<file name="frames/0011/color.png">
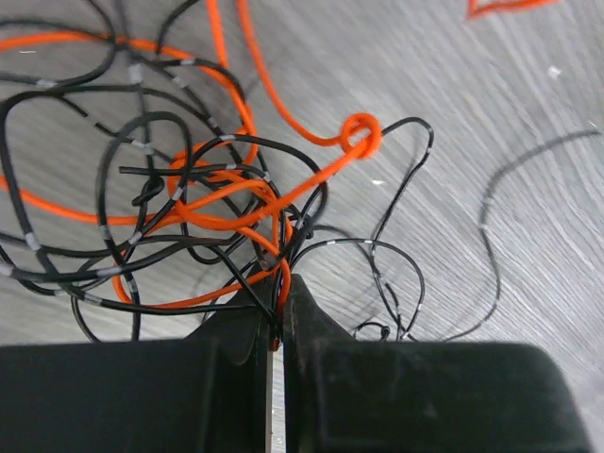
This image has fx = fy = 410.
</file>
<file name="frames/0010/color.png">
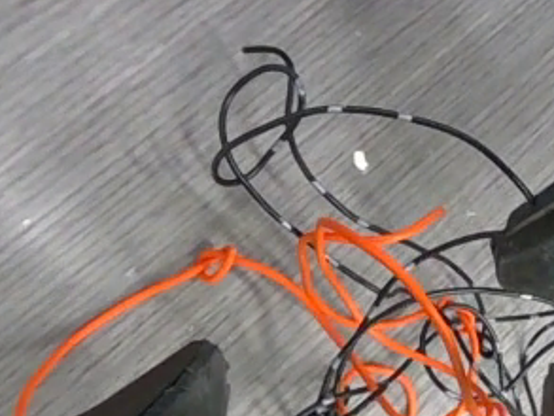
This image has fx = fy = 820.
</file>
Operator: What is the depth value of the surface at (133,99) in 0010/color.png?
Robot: about 0.179 m
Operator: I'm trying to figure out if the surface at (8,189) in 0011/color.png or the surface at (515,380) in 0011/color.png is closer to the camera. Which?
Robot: the surface at (515,380) in 0011/color.png
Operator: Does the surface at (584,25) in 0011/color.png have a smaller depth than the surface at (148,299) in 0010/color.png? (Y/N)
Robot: Y
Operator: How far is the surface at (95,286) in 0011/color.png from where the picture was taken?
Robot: about 0.132 m
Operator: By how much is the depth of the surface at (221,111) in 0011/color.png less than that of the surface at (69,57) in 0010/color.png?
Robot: 0.058 m
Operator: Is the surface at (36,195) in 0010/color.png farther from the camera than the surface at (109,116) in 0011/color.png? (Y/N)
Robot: Y
